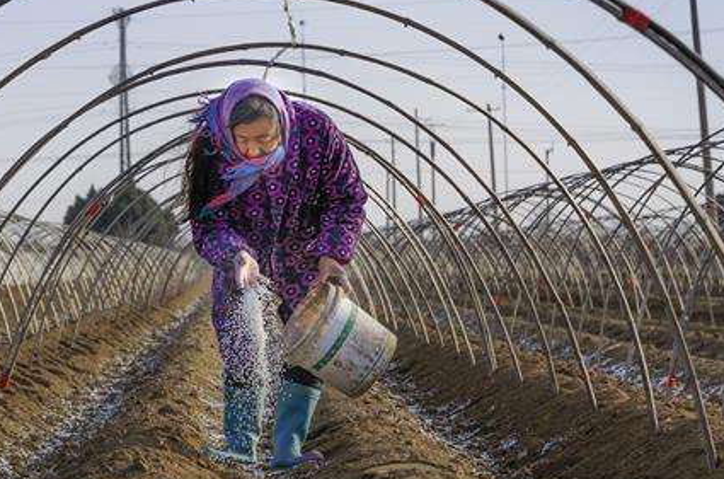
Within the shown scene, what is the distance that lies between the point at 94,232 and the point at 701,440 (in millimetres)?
25285

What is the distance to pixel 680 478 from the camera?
7309mm

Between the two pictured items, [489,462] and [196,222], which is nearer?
[196,222]

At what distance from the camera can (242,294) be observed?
750 centimetres

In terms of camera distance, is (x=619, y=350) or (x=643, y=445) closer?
(x=643, y=445)

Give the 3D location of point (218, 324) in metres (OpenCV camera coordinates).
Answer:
(-0.72, 0.43, 7.55)

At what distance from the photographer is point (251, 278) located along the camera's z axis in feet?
23.0

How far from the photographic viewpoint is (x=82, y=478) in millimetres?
7444

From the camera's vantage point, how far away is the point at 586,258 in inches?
1122

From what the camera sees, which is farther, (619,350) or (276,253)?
(619,350)

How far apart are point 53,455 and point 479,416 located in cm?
347

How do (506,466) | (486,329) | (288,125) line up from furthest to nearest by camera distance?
(486,329), (506,466), (288,125)

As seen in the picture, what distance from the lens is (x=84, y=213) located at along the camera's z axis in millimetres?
12774

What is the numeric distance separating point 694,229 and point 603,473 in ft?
67.9

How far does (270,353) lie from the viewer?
831 centimetres

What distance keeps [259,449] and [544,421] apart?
1913 mm

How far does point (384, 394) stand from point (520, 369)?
173 centimetres

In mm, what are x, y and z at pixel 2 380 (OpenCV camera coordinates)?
(-2862, 1124, 11920)

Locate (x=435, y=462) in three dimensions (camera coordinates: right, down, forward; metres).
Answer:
(0.39, 1.18, 7.97)

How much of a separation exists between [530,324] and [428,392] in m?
9.07

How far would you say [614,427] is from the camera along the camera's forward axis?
8.90 m

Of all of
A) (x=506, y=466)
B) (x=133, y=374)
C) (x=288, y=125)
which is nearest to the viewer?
(x=288, y=125)

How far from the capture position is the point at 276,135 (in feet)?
23.7
